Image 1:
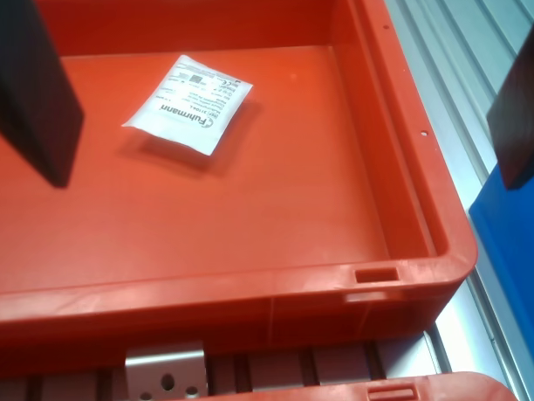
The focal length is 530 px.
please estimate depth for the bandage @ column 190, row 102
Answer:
15.5 inches
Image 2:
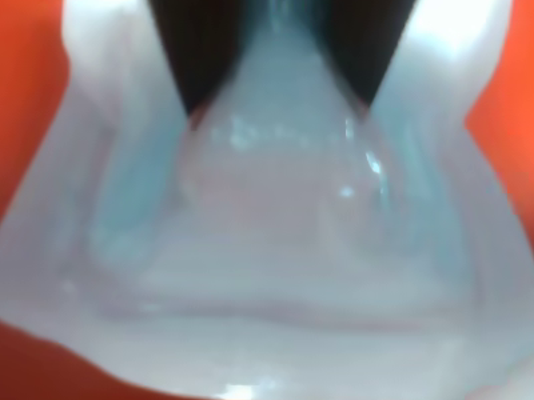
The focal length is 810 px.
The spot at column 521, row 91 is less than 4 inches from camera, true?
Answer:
No
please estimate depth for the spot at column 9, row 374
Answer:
5.0 inches
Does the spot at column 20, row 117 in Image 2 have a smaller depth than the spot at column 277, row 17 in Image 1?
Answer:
Yes
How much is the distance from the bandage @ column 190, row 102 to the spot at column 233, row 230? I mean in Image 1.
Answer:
4.0 inches
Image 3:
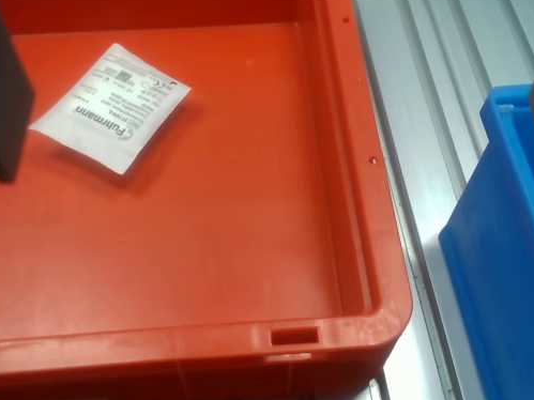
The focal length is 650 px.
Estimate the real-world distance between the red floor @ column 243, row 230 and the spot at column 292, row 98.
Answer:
4.3 inches
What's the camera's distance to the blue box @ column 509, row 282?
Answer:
12.8 inches
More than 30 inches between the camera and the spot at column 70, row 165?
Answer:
No
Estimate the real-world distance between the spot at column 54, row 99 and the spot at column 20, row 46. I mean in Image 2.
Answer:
0.6 inches
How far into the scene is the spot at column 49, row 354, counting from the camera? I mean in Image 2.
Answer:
4.8 inches
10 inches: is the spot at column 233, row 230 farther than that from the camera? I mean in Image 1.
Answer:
Yes
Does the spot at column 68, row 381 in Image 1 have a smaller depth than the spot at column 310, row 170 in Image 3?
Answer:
Yes
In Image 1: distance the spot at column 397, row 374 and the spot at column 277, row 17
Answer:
11.9 inches
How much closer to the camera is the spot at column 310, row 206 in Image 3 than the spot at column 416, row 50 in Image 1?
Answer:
2.8 inches
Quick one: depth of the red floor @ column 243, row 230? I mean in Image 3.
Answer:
16.1 inches
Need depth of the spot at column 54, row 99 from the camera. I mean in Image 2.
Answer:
6.0 inches
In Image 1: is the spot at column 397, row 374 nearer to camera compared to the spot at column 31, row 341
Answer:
No
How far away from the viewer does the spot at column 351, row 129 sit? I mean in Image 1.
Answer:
17.0 inches
